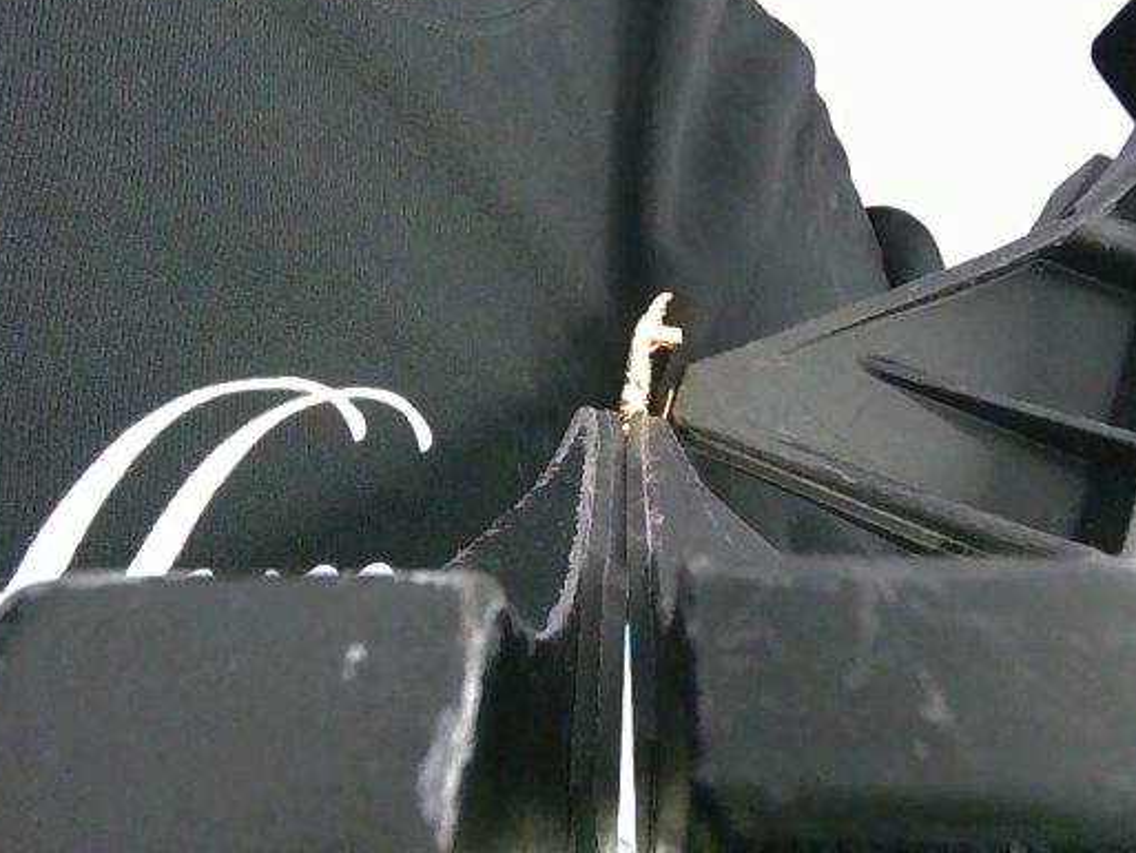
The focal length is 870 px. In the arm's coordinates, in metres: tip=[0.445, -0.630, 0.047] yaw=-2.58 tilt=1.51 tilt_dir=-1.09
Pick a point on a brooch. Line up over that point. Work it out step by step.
Brooch: pixel (647, 348)
Where the gripper would land: (570, 452)
Error right in the picture ≈ 0.014 m
Error up in the picture ≈ 0.026 m
Picture right, in the arm's axes = (cos(yaw), sin(yaw)) = (cos(-2.58), sin(-2.58)) = (-0.846, -0.533)
Picture up, in the arm's axes = (-sin(yaw), cos(yaw)) = (0.533, -0.846)
Move = error right * picture right + error up * picture up = 0.014 * (-0.846, -0.533) + 0.026 * (0.533, -0.846) = (0.002, -0.029) m
New position = tip + move = (0.445, -0.630) + (0.002, -0.029) = (0.447, -0.659) m
Length of the move = sqrt(0.002^2 + (-0.029)^2) = 0.029 m
Lined up before the move (within 0.02 m)? 0.029 >= 0.02, so no
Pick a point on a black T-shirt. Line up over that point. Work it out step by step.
Black T-shirt: pixel (264, 122)
Where the gripper would land: (570, 452)
Error right in the picture ≈ -0.069 m
Error up in the picture ≈ 0.025 m
Picture right, in the arm's axes = (cos(yaw), sin(yaw)) = (cos(-2.58), sin(-2.58)) = (-0.846, -0.533)
Picture up, in the arm's axes = (-sin(yaw), cos(yaw)) = (0.533, -0.846)
Move = error right * picture right + error up * picture up = -0.069 * (-0.846, -0.533) + 0.025 * (0.533, -0.846) = (0.072, 0.016) m
New position = tip + move = (0.445, -0.630) + (0.072, 0.016) = (0.517, -0.614) m
Length of the move = sqrt(0.072^2 + 0.016^2) = 0.074 m
Lined up before the move (within 0.02 m)? 0.074 >= 0.02, so no
